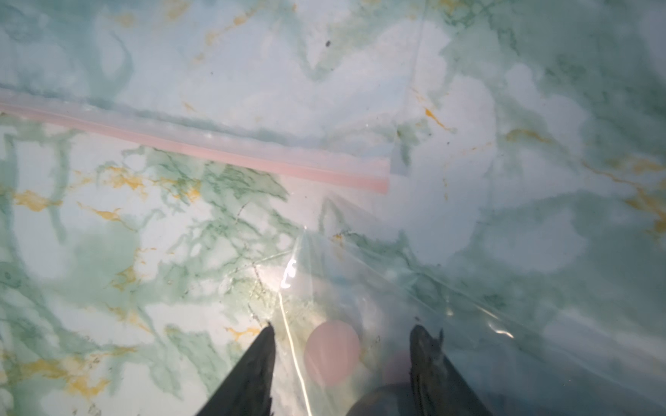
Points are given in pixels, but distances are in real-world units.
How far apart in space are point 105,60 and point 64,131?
0.047m

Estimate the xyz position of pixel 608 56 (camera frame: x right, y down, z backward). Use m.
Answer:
(0.117, -0.060, -0.104)

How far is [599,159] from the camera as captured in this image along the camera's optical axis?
0.107 m

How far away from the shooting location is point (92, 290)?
15.5 cm

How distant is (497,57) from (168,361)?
224 mm

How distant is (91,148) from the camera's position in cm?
14.8

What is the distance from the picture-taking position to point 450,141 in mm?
116

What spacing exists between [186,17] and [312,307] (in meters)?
0.158

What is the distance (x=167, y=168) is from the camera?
0.141 meters

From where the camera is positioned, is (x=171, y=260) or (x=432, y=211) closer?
(x=432, y=211)

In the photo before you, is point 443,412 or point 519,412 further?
point 519,412

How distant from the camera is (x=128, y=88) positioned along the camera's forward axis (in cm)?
14.1

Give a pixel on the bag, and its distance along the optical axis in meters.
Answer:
(445, 315), 0.122 meters

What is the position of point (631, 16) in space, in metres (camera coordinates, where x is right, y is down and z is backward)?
(0.125, -0.075, -0.101)

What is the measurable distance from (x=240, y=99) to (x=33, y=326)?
0.610 ft

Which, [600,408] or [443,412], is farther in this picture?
[600,408]

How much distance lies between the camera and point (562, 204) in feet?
0.363

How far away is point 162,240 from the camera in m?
0.145
